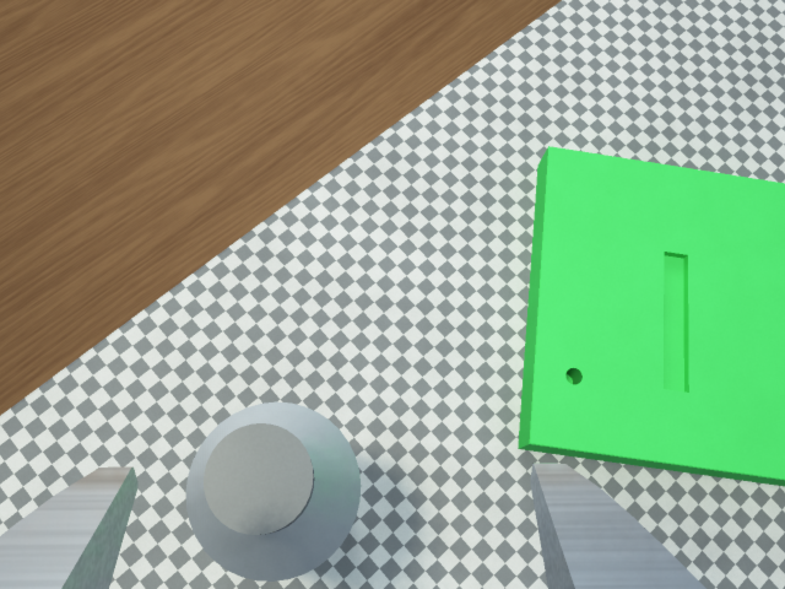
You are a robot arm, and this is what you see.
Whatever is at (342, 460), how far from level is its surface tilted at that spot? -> 64 degrees
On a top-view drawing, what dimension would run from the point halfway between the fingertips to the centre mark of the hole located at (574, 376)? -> 0.142m
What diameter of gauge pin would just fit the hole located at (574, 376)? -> 0.009m
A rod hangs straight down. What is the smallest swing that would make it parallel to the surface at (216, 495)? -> 90 degrees
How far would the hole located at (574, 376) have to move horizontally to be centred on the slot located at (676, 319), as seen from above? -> 0.069m
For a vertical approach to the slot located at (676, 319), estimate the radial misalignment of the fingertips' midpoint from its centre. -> 0.211m
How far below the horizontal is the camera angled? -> 71 degrees
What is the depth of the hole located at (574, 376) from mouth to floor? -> 0.016m
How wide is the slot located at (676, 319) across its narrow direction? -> 0.014m
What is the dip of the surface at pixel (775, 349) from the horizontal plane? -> 0 degrees
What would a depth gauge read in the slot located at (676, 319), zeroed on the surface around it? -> 0.005m
